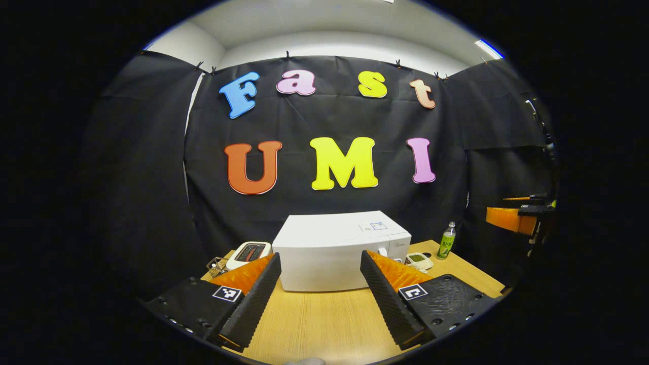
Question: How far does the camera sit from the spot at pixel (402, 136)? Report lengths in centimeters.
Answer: Depth: 76.9 cm.

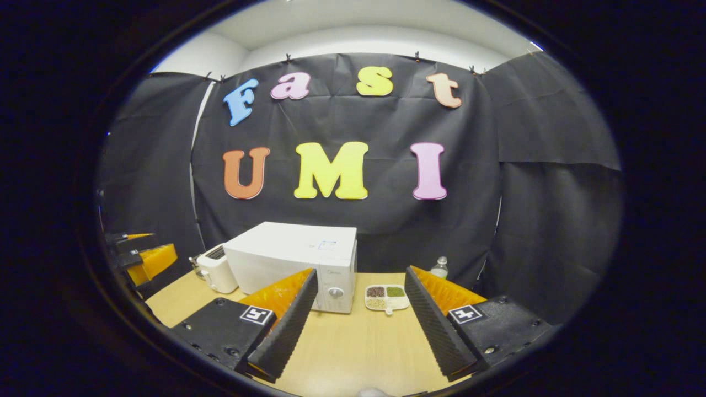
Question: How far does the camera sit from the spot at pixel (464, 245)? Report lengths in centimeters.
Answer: Depth: 79.7 cm.

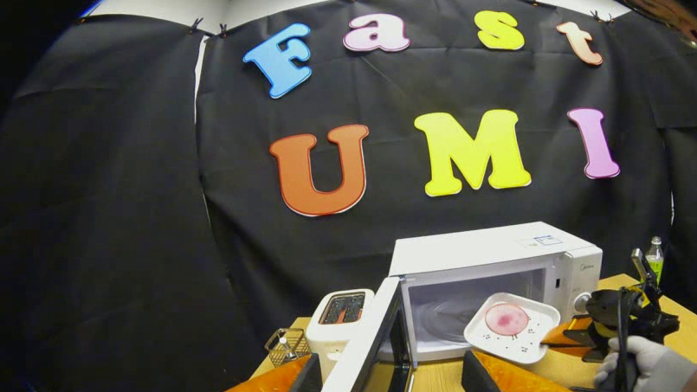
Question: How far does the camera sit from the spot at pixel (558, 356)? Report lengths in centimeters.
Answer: Depth: 31.8 cm.

